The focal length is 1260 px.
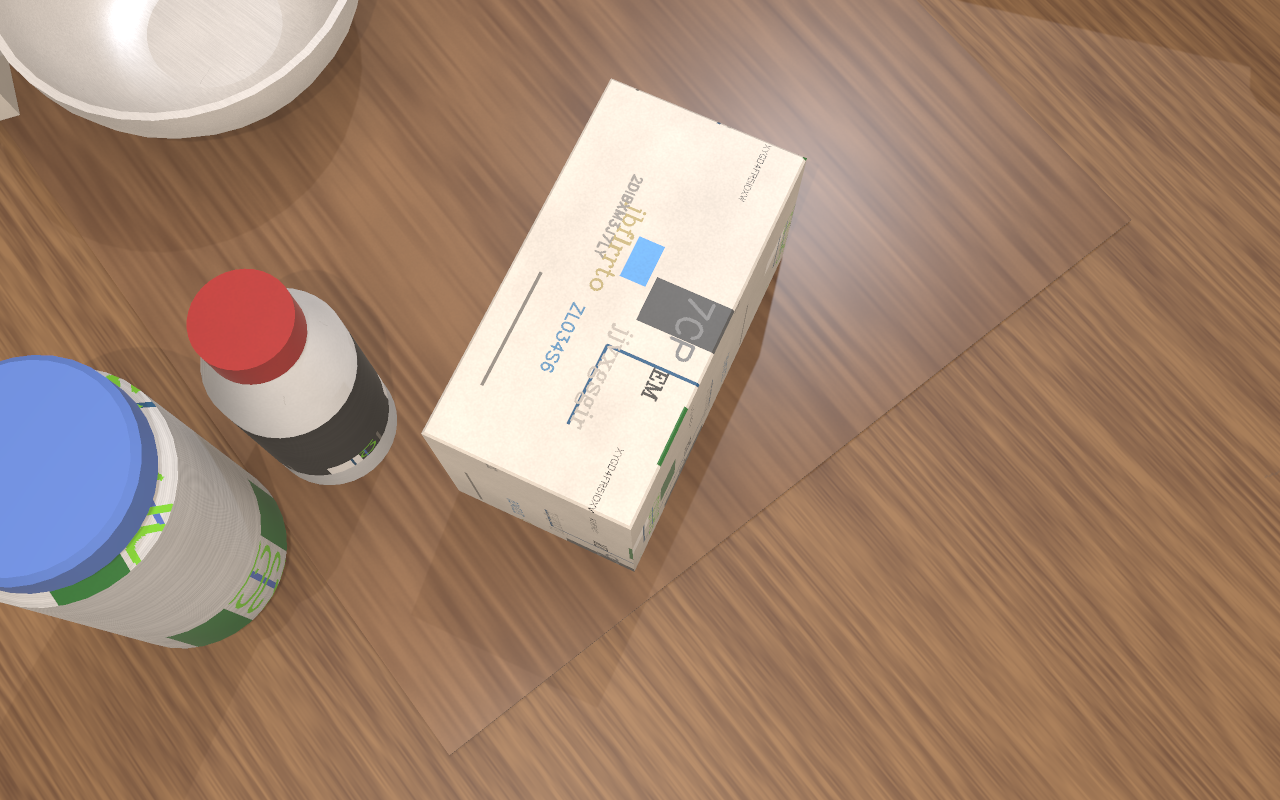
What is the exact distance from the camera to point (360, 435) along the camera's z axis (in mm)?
413

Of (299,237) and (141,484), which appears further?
(299,237)

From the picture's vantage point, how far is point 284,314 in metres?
0.348

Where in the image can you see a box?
[617, 323]

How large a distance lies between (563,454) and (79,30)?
0.898 feet

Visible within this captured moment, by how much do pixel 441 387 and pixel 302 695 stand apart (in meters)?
0.116

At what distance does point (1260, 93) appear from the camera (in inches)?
19.15

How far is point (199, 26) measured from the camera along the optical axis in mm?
493

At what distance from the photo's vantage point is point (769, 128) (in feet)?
1.582

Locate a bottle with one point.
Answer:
(291, 376)

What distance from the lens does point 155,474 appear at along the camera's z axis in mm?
323

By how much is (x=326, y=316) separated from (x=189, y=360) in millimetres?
108

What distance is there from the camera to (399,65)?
19.36 inches

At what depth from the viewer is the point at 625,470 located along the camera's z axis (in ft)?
1.196

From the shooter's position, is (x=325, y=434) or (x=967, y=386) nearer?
(x=325, y=434)

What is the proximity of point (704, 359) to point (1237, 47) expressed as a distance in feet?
0.905

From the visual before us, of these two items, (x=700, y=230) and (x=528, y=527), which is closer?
(x=700, y=230)

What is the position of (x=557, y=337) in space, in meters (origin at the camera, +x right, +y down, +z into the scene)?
(-0.025, -0.019, 0.377)

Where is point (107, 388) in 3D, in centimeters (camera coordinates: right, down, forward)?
(-13.5, -0.3, 31.9)
